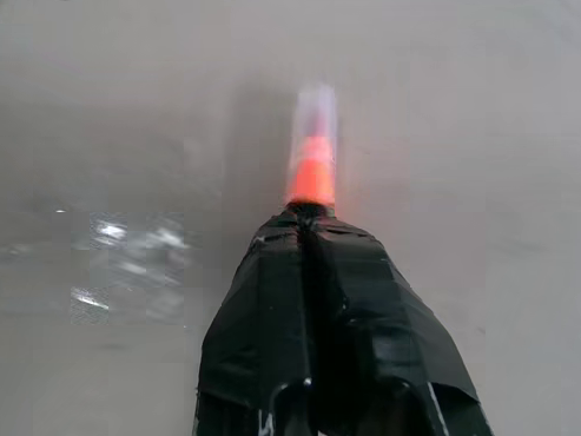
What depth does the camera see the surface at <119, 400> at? 9.2 cm
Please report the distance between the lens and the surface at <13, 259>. 10.3 cm
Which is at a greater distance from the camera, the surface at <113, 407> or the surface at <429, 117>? The surface at <429, 117>
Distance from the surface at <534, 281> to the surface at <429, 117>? 4.5 cm
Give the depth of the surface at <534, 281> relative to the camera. 10.5 cm
